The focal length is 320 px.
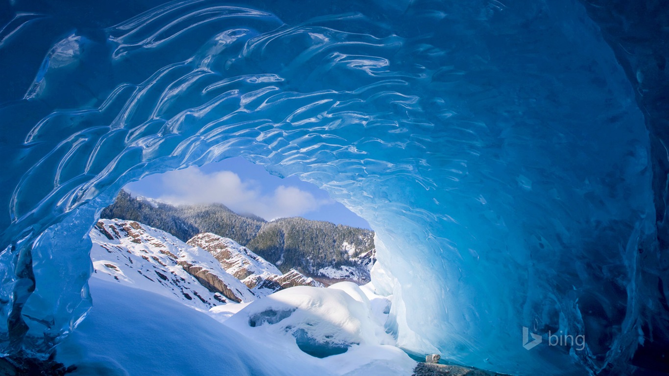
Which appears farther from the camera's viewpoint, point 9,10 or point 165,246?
point 165,246

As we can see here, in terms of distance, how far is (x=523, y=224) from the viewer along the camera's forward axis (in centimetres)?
559

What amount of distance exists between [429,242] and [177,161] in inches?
237

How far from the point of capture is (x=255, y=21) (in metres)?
3.46

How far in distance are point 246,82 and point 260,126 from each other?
1182 millimetres

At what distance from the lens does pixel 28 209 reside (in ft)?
10.2

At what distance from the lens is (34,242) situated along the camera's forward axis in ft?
11.3

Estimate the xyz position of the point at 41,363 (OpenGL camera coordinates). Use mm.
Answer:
(-2902, -1736, -3186)

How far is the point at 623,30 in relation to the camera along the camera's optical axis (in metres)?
3.22

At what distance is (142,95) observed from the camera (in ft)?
11.9

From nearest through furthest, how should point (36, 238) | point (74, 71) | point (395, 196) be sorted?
point (74, 71) → point (36, 238) → point (395, 196)

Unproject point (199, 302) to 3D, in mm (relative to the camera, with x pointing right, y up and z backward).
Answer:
(-9886, -8349, -23453)

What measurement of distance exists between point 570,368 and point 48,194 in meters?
7.87

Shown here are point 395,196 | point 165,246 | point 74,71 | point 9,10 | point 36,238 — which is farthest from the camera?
point 165,246

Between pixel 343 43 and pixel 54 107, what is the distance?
3.03 meters

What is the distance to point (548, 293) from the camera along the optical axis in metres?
5.50

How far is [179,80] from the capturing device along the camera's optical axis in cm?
381

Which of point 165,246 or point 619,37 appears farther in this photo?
point 165,246

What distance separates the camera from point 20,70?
259 cm

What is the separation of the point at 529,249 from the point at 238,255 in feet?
126

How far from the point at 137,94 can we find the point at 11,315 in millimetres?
2538

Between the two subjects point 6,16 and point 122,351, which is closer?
point 6,16

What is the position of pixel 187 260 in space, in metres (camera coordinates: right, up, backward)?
(-13.75, -6.82, -30.12)
